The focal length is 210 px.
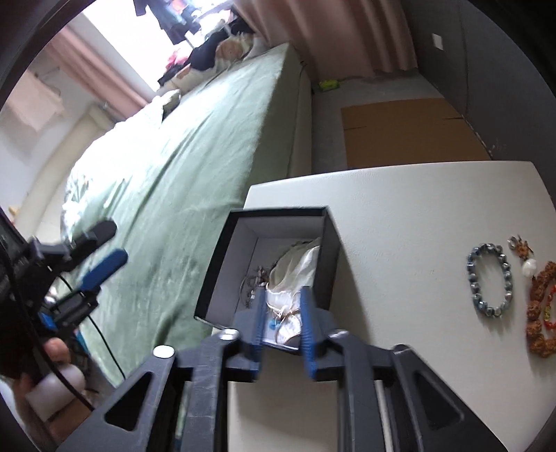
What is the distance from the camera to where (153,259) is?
34.5 centimetres

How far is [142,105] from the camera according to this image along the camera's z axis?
1.379 m

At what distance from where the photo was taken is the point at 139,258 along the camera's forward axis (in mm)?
373

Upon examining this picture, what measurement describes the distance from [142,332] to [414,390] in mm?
377

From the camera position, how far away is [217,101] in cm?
69.3

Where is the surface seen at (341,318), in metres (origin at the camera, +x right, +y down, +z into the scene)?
(0.053, 0.070, 0.177)

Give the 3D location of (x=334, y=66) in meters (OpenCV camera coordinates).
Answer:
(0.355, -1.153, 1.052)

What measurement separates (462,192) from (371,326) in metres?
0.174

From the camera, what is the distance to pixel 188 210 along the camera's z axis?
14.26 inches

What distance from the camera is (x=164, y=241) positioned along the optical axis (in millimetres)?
355

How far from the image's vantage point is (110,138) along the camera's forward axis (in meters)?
0.890

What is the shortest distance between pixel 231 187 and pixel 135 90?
201.8cm

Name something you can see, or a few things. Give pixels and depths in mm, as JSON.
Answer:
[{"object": "black box", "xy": [222, 274], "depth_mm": 202}]

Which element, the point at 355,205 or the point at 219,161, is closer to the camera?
the point at 355,205

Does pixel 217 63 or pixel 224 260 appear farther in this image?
pixel 217 63

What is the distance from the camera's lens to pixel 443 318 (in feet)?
0.439

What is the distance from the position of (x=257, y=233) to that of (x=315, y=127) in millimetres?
1030

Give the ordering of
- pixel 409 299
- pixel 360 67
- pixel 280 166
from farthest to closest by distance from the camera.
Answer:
pixel 360 67, pixel 280 166, pixel 409 299
